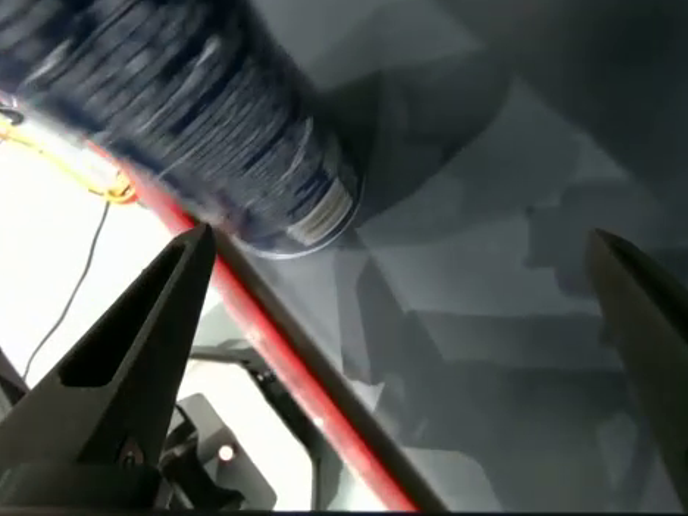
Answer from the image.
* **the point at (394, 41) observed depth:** 23.1 centimeters
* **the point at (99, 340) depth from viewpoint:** 9.0 centimeters
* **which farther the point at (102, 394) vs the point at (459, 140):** the point at (459, 140)
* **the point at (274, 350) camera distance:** 21.2 centimeters
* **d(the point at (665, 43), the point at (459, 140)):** 10.2 centimeters
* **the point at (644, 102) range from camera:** 20.6 centimeters
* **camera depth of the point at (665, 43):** 20.9 centimeters
